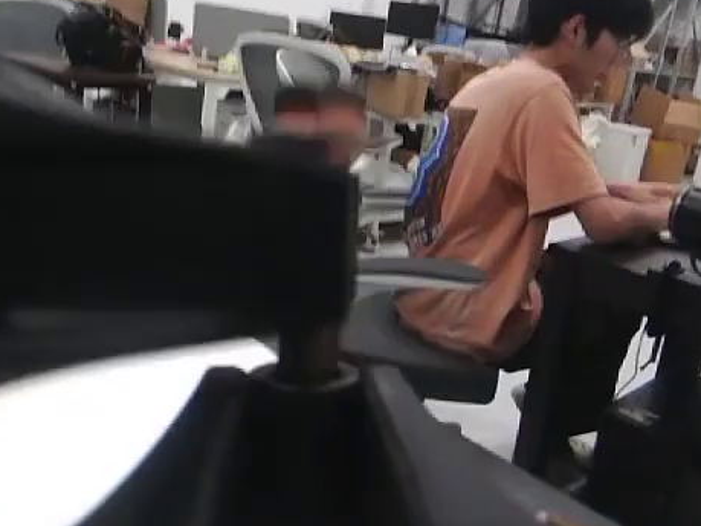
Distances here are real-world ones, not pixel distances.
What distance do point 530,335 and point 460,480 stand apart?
1.49 m

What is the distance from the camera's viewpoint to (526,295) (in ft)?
4.88

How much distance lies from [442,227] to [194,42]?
9.033ft

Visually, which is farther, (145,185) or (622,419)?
(622,419)

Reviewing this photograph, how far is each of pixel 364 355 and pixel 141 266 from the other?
1.47 meters

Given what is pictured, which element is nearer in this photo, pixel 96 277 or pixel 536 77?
pixel 96 277

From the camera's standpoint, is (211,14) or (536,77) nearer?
(536,77)

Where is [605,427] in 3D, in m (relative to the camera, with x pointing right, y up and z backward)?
(0.525, -0.337, -1.632)

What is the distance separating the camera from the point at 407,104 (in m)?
3.43

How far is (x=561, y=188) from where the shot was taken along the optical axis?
1360 mm

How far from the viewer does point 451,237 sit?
1531 millimetres

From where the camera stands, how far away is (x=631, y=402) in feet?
5.52

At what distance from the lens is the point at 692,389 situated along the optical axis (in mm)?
1801

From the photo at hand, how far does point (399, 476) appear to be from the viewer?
0.290 ft

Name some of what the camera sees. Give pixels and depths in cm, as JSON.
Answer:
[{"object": "black sleeve", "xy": [301, 497], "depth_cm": 10.6}]

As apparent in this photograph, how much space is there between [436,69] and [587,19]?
237.6cm

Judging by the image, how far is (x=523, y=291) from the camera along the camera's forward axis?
1479 millimetres

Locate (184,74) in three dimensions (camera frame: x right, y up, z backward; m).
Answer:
(-0.787, 0.892, -3.475)
